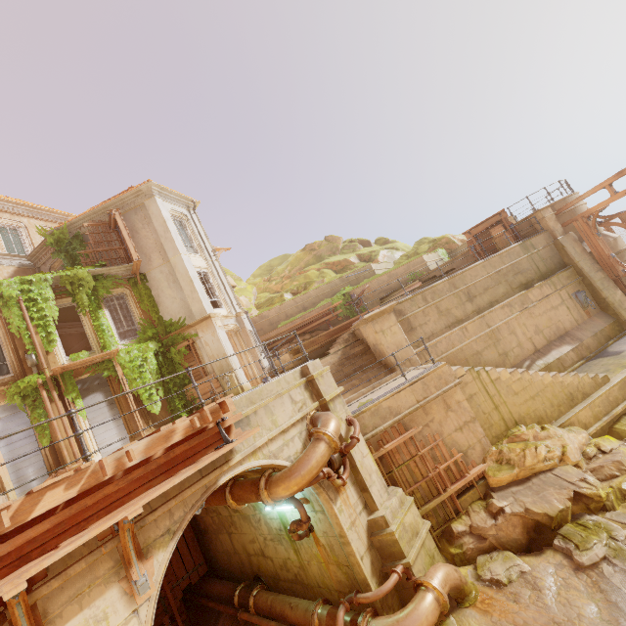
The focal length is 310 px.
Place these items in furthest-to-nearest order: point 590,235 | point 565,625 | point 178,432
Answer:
point 590,235
point 565,625
point 178,432

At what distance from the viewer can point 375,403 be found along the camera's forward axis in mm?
9188

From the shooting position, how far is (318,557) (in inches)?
309

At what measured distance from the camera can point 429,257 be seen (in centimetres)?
2205

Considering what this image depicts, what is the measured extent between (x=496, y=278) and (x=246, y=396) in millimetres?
13077

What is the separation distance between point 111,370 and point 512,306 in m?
19.0

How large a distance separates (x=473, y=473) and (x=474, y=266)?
30.2ft

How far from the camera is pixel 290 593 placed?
8.94 metres

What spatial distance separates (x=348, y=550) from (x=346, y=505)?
33.7 inches

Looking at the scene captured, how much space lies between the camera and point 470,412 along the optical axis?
9.70 m

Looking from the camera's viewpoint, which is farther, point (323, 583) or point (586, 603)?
point (323, 583)

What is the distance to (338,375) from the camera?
508 inches

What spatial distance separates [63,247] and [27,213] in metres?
5.43

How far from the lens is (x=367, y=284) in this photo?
21.4 m

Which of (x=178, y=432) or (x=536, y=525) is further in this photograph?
(x=536, y=525)

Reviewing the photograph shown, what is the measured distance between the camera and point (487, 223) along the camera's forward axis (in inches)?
679

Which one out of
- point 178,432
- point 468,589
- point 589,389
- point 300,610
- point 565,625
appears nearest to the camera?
point 178,432

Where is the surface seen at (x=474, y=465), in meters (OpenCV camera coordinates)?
(4.81, 4.52, 9.30)

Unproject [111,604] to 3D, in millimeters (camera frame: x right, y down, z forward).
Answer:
(-2707, 3913, 4195)

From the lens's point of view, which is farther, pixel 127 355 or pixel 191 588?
pixel 127 355

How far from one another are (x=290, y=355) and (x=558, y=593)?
1368 centimetres

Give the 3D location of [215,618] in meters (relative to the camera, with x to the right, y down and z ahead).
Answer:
(-3.26, 10.25, 10.50)

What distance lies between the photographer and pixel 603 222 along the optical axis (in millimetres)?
16453
